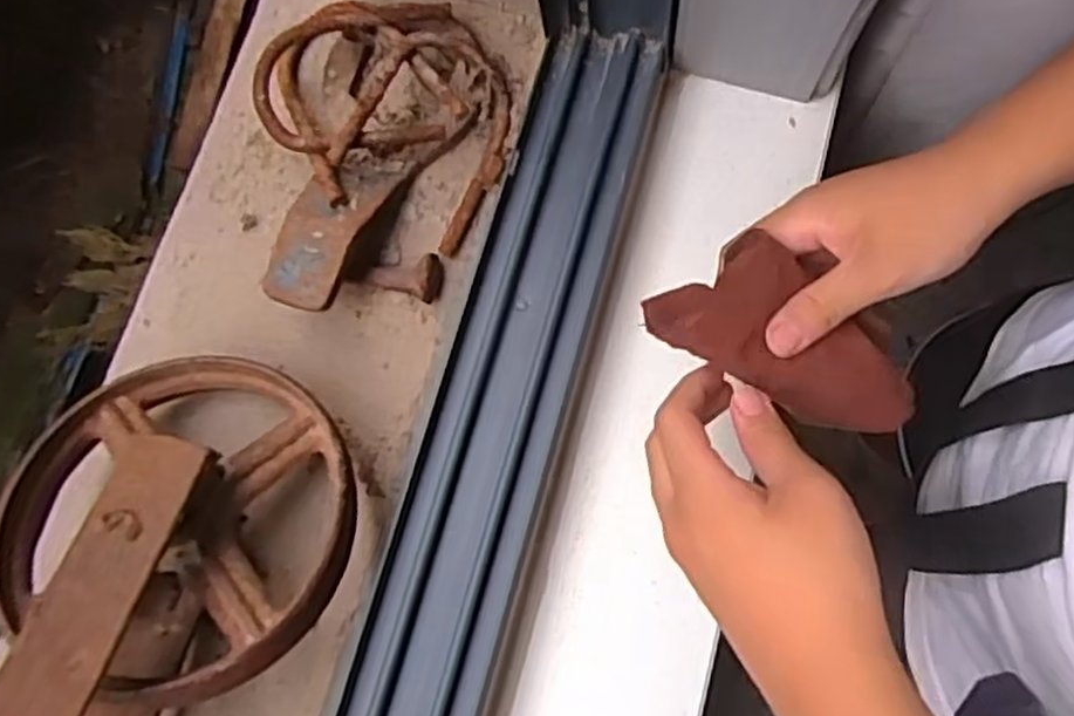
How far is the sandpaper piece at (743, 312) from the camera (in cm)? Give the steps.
Opposite edges: (667, 291), (902, 425)
Physical size ≈ 12.6 cm
Size in the image = sqrt((902 - 667)^2 + (425 - 291)^2) = 271 px
Focal length ≈ 840 px
Depth = focal length * physical size / size in the image = 840 * 12.6 / 271 = 39.1 cm
